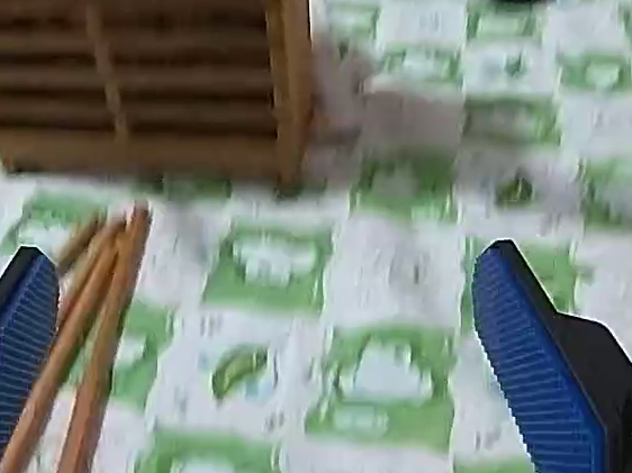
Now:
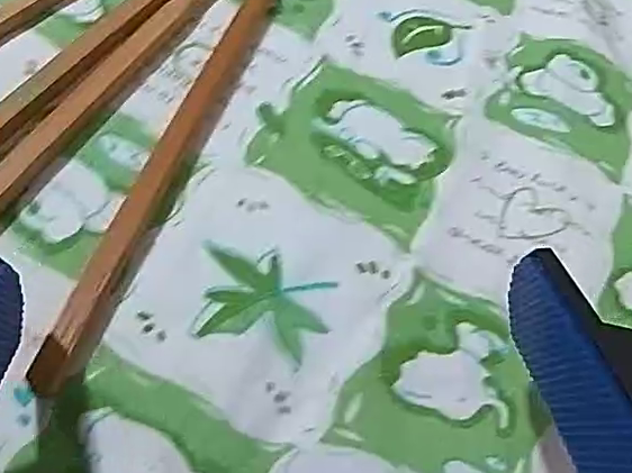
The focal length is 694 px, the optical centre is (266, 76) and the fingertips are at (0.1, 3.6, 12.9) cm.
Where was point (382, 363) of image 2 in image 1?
out of view
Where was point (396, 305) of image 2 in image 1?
out of view
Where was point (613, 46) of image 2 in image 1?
[429, 302]
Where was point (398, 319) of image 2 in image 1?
out of view
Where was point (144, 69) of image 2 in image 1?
out of view
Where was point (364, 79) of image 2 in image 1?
[193, 433]
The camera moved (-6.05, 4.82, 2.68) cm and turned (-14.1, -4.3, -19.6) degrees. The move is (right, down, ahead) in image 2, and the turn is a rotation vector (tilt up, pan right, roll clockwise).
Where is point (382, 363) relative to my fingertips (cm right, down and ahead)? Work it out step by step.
In image 1: out of view, so can't triangulate
Depth ≈ 12.9 cm
Right of the camera ≈ 2.3 cm
Down from the camera ≈ 5.7 cm
From the fingertips = (right, down, depth) - fingertips = (2.3, 5.7, 12.9) - (0.1, 3.6, 12.9) = (2.2, 2.1, 0.0) cm
Between the fingers? no
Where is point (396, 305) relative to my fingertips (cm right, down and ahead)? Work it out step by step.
In image 1: out of view, so can't triangulate
Depth ≈ 13.9 cm
Right of the camera ≈ 2.7 cm
Down from the camera ≈ 4.8 cm
From the fingertips = (right, down, depth) - fingertips = (2.7, 4.8, 13.9) - (0.1, 3.6, 12.9) = (2.6, 1.2, 1.0) cm
Between the fingers? maybe
